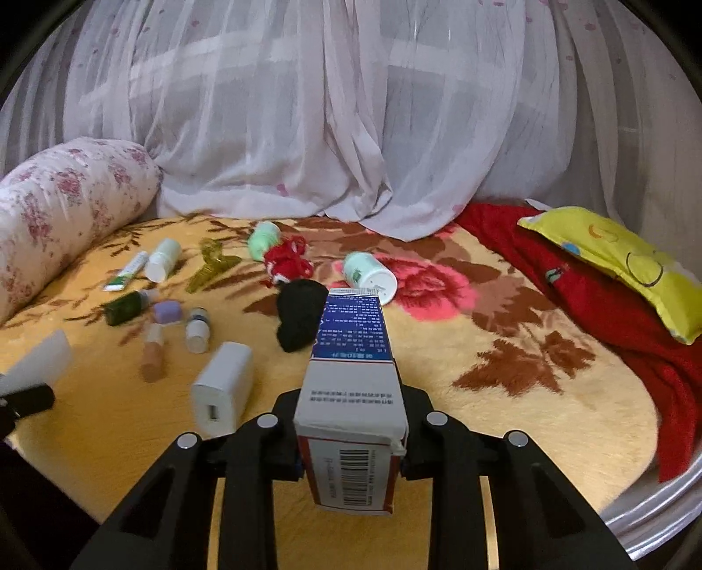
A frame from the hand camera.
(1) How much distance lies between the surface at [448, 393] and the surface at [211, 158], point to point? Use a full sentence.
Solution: The distance of the surface at [448, 393] from the surface at [211, 158] is about 69.0 centimeters.
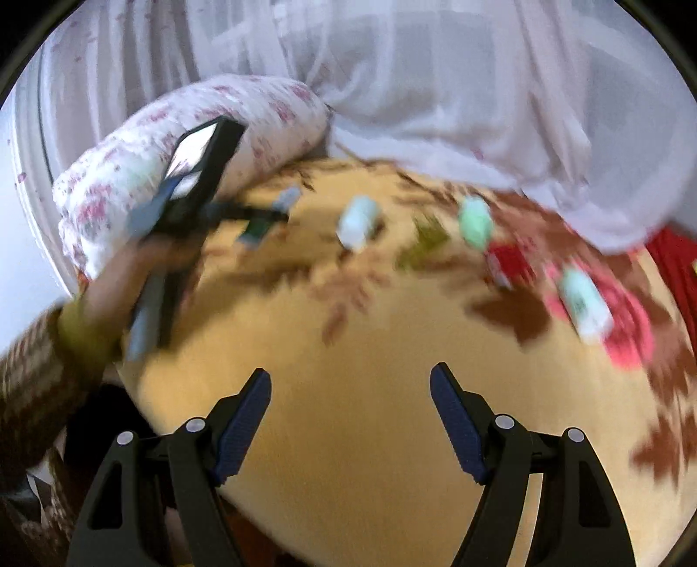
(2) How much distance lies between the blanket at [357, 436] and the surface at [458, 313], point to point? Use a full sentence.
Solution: The distance of the blanket at [357, 436] from the surface at [458, 313] is about 16.5 centimeters.
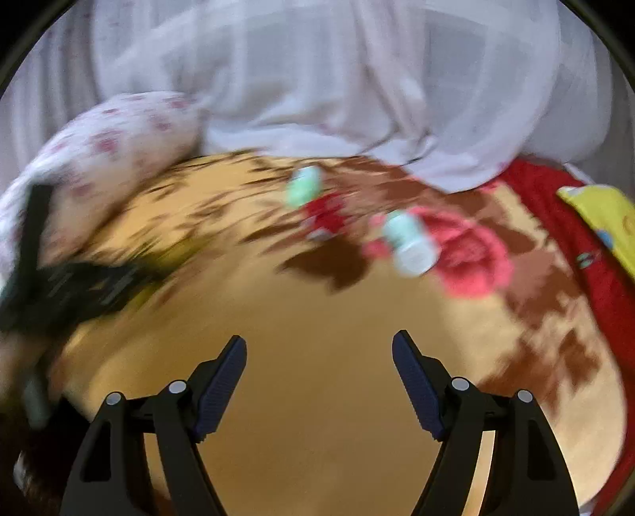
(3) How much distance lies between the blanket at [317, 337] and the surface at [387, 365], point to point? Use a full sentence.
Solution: The distance of the blanket at [317, 337] from the surface at [387, 365] is about 6.2 centimeters.
